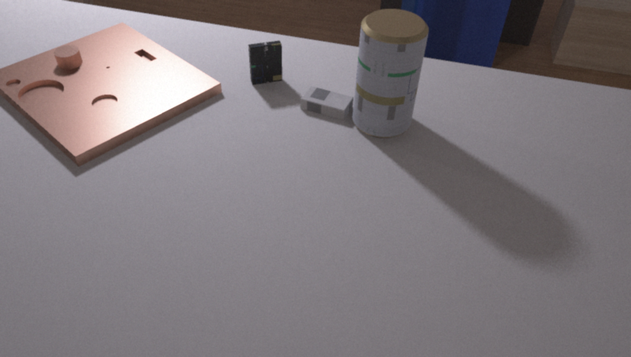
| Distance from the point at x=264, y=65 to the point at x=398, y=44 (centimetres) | 19 centimeters |
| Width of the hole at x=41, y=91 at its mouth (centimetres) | 5 centimeters |
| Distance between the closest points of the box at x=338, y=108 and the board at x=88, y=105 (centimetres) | 10 centimeters |
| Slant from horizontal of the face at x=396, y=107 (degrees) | 90 deg |
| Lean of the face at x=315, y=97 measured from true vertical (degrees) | 89 deg |
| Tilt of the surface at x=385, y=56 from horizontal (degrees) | 90 deg |
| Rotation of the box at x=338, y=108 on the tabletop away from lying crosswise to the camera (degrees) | 23 deg |
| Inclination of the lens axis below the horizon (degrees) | 44 deg |
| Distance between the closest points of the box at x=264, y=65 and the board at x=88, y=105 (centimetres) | 4 centimeters |
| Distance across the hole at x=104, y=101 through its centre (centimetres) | 3 centimeters |
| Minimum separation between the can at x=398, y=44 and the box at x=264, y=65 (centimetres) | 11 centimeters |
